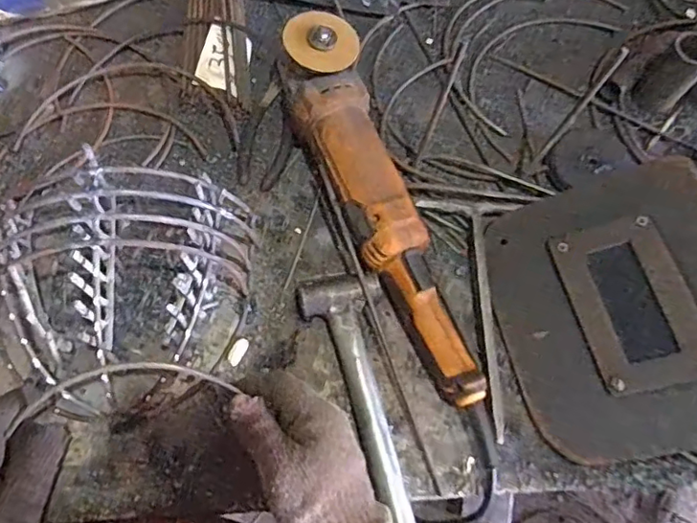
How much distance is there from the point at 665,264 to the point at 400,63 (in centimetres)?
33.0

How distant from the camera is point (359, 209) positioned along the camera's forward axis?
51.7cm

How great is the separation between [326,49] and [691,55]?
1.181 feet

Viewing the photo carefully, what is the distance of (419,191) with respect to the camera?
579 millimetres

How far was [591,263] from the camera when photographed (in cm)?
52.2

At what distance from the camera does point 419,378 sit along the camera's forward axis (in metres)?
0.524

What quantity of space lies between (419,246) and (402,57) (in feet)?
0.856

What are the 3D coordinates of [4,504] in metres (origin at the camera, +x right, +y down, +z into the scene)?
(-0.235, 0.165, 0.373)

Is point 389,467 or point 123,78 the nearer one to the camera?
point 389,467

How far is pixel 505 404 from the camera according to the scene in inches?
20.58

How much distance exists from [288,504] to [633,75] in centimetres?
54.6

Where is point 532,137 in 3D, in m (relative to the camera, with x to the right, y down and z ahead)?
(0.190, -0.134, 0.626)

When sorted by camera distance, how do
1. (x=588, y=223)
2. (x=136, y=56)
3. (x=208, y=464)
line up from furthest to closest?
1. (x=136, y=56)
2. (x=588, y=223)
3. (x=208, y=464)

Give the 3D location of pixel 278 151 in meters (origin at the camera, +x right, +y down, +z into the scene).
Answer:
(-0.076, -0.117, 0.586)

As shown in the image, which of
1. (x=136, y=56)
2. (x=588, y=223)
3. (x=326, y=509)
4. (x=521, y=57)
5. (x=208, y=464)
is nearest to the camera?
(x=326, y=509)

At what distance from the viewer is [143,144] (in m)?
0.567

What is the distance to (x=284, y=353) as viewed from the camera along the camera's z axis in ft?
1.690

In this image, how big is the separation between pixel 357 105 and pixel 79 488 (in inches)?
15.95

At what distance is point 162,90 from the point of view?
23.40 inches

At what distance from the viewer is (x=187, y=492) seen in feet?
1.497

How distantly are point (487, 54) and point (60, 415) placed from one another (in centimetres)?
57.6

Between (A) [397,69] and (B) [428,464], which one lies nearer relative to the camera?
(B) [428,464]
